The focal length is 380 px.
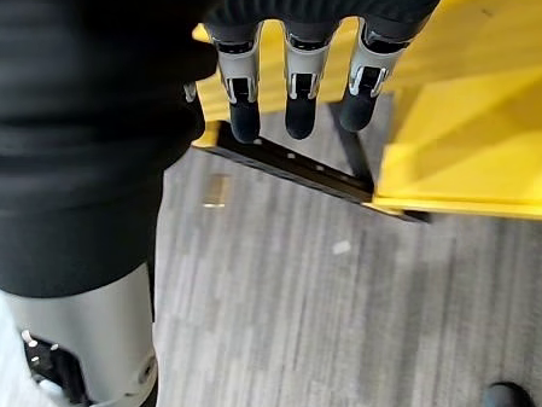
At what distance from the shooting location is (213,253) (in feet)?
3.467

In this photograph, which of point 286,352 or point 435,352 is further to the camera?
point 286,352

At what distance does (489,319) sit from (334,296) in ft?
0.990

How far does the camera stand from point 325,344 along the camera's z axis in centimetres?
84.0

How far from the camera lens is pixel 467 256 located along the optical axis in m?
0.703

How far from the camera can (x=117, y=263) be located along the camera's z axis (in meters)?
0.068

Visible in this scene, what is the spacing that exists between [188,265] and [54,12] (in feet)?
3.596

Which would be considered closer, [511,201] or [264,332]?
[511,201]

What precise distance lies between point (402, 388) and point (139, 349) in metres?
0.780

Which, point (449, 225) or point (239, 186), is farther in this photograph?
point (239, 186)

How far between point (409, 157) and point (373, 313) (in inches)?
14.73

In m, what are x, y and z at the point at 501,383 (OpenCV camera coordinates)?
(0.391, 0.305, 0.642)

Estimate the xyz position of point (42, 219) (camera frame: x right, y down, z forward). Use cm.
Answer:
(-3.3, 0.2, 5.7)

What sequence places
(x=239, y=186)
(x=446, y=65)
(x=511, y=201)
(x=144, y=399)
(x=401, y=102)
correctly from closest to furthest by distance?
(x=144, y=399) < (x=446, y=65) < (x=511, y=201) < (x=401, y=102) < (x=239, y=186)

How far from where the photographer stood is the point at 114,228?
6.3cm

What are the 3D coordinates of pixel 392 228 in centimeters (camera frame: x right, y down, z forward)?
(25.6, 5.3, 79.4)

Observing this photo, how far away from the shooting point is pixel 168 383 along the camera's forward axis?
1071mm

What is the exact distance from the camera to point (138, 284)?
0.246 ft

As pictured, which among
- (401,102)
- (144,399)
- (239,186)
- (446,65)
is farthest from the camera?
(239,186)

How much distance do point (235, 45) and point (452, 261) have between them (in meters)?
0.706

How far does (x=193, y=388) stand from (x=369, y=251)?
0.599 m

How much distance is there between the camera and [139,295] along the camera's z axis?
7.6 centimetres

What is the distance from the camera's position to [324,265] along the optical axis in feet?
2.857
